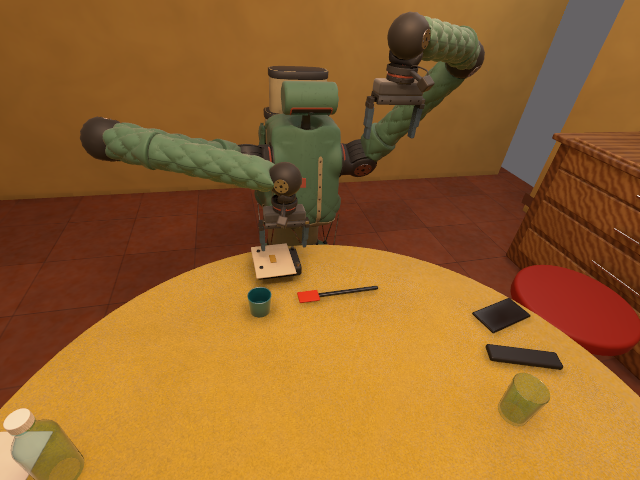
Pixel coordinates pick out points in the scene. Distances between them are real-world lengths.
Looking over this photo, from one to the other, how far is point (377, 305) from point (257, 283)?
1.121 feet

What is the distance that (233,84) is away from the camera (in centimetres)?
244.0

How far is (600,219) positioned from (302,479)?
6.280 feet

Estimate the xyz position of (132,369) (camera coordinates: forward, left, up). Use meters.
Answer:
(0.737, 0.403, -0.278)

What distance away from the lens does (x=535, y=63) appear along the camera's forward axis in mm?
2919

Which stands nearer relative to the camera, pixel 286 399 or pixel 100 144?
pixel 286 399

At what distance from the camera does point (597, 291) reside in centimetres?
139.0

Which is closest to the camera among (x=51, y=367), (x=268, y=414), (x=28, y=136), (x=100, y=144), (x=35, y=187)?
(x=268, y=414)

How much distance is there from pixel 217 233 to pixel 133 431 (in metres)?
1.81

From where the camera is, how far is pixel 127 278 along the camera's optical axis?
6.424 ft

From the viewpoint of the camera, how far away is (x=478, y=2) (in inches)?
99.29

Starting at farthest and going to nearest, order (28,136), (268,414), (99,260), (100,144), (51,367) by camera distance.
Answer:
(28,136) → (99,260) → (100,144) → (51,367) → (268,414)

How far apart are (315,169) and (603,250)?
1.53m

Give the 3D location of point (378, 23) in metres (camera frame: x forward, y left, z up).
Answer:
(2.440, -0.416, 1.540)

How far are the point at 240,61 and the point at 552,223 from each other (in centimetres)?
224.6

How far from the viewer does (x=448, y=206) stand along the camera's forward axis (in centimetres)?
291.4

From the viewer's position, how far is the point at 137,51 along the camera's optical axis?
219.1cm

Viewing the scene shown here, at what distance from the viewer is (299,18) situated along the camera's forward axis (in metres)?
2.30

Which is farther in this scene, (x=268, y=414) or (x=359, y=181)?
(x=359, y=181)

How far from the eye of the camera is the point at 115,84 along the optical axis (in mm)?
2265

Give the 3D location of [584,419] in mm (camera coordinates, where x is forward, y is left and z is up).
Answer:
(718, -554, -376)

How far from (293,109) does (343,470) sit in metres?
1.09

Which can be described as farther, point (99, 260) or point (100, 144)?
point (99, 260)
